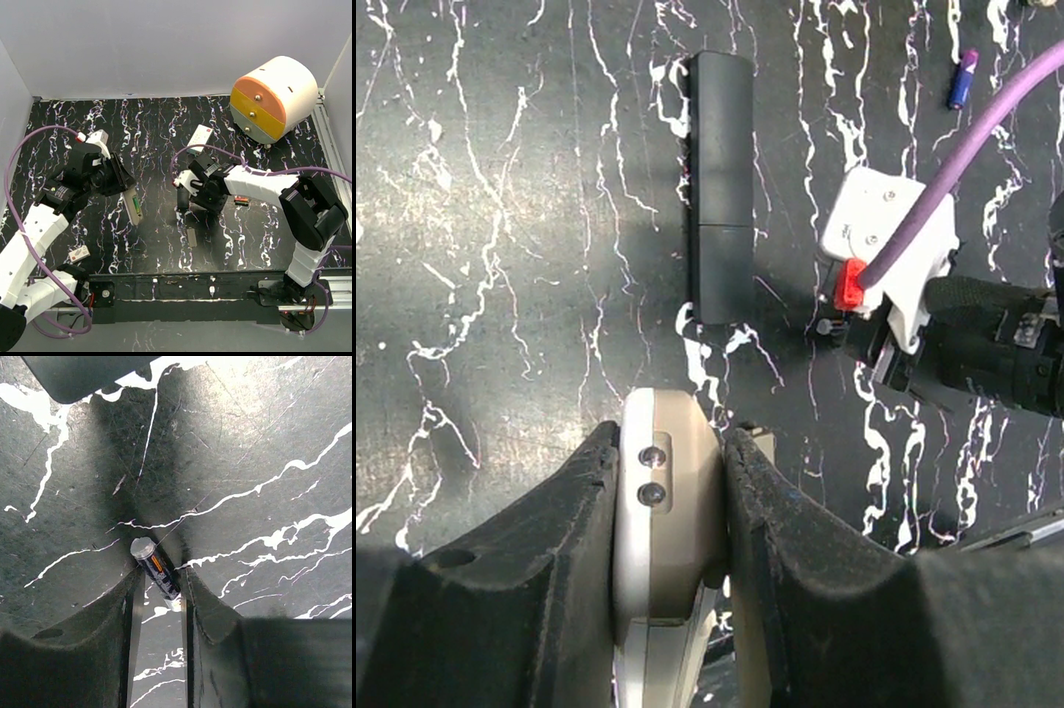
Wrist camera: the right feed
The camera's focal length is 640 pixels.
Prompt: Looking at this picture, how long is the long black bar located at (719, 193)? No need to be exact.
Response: Tip to tip, the long black bar located at (719, 193) measures about 15 centimetres.

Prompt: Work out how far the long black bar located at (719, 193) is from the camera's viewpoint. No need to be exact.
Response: By my estimate, the long black bar located at (719, 193) is 36 centimetres from the camera.

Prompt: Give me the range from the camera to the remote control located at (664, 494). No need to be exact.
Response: Along the camera's viewing axis, the remote control located at (664, 494) is 12 centimetres out.

